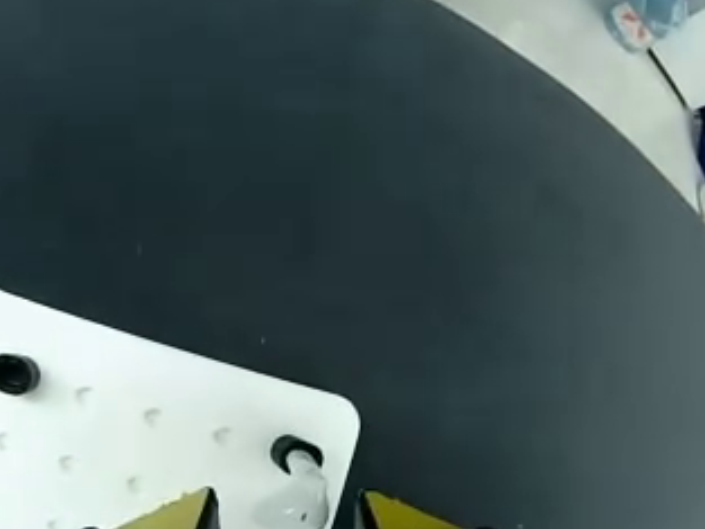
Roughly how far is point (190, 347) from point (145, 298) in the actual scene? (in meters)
~0.020 meters
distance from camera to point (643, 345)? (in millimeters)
~221 millimeters
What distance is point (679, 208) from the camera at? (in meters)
~0.269 meters
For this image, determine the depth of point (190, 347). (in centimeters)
~13.0 centimeters
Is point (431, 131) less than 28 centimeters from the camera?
yes
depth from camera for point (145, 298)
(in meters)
~0.127 meters
